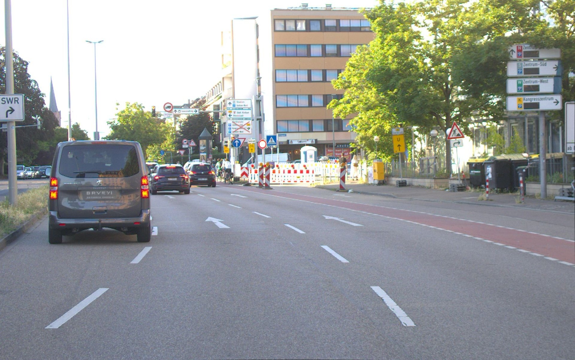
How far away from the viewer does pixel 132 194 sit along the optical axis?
18024 millimetres

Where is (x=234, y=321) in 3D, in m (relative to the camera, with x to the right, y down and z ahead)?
(-0.47, 1.35, 9.62)

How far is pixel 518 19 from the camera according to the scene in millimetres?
38258

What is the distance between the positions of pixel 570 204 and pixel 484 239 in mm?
12006

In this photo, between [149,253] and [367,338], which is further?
[149,253]

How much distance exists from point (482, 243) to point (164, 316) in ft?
31.7

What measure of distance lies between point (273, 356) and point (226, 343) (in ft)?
2.15

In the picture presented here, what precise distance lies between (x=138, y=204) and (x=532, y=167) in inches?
888

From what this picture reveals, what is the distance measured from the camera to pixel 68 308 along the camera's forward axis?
10.5 meters

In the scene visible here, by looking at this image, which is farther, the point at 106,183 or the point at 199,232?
the point at 199,232

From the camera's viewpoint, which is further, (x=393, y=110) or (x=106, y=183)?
(x=393, y=110)

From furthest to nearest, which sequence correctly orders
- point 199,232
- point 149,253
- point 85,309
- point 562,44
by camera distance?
1. point 562,44
2. point 199,232
3. point 149,253
4. point 85,309

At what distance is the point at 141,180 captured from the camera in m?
18.1

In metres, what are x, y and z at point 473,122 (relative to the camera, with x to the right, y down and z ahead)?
(9.72, -2.77, 53.11)

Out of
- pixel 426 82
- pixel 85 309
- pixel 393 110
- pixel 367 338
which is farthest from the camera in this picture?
pixel 393 110

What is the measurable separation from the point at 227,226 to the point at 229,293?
38.4ft

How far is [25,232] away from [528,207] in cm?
1606

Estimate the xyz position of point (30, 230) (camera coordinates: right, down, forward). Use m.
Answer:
(-5.37, 1.14, 21.54)

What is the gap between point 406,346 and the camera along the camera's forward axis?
827cm

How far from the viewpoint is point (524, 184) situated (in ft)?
132

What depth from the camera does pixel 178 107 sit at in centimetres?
7637

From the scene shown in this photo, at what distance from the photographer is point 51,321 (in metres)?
9.62

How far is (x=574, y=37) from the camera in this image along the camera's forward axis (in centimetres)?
3356
